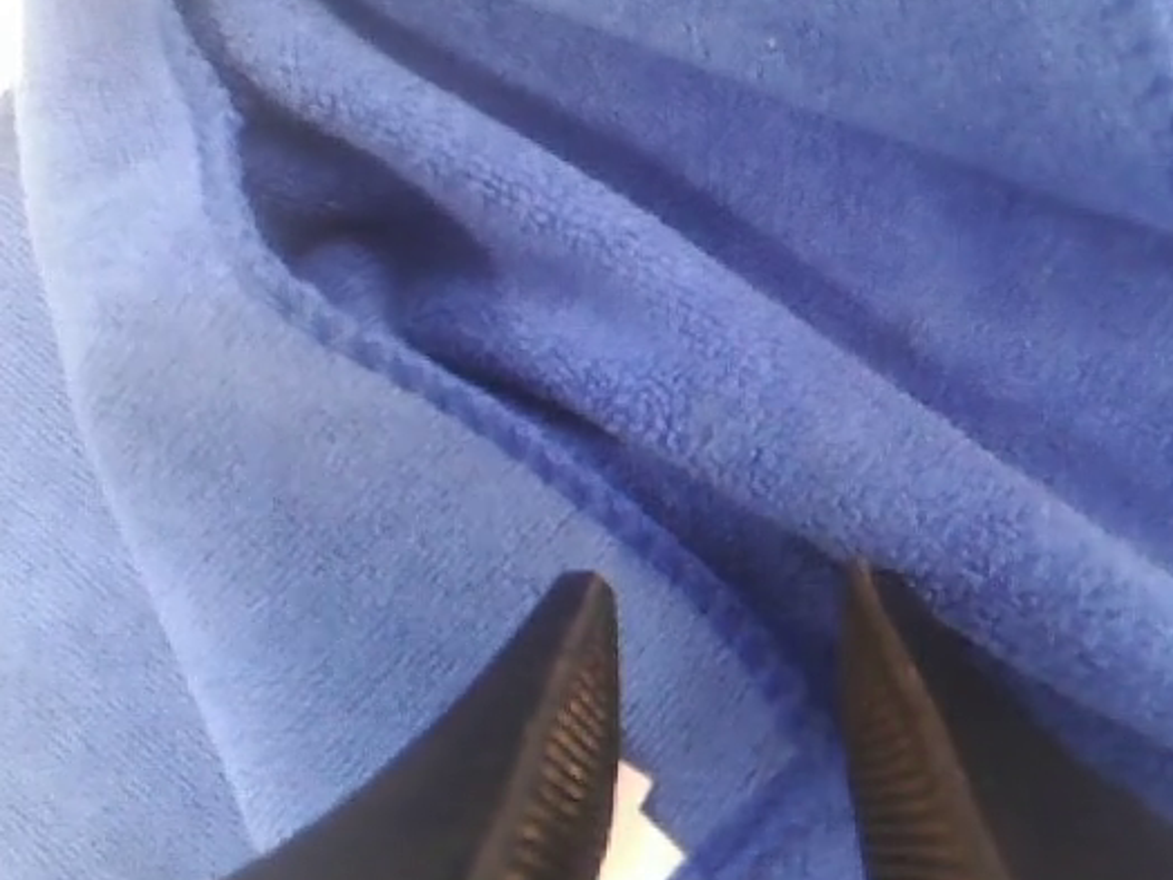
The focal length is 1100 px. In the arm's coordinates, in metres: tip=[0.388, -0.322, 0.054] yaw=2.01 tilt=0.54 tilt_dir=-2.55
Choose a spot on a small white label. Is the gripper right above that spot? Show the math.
Small white label: pixel (632, 856)
Where the gripper would land: (728, 650)
Offset right in the image ≈ -0.012 m
Offset up in the image ≈ -0.022 m
Image right, in the arm's axes = (cos(yaw), sin(yaw)) = (cos(2.01), sin(2.01)) = (-0.425, 0.905)
Image up, in the arm's axes = (-sin(yaw), cos(yaw)) = (-0.905, -0.425)
Move = offset right · image right + offset up · image up = -0.012 · (-0.425, 0.905) + (-0.022) · (-0.905, -0.425) = (0.025, -0.002) m
New position = tip + move = (0.388, -0.322) + (0.025, -0.002) = (0.413, -0.324) m
Distance to move = √(0.025² + (-0.002)²) = 0.025 m
Lined up (within 0.02 m)? 0.025 ≥ 0.02, so no
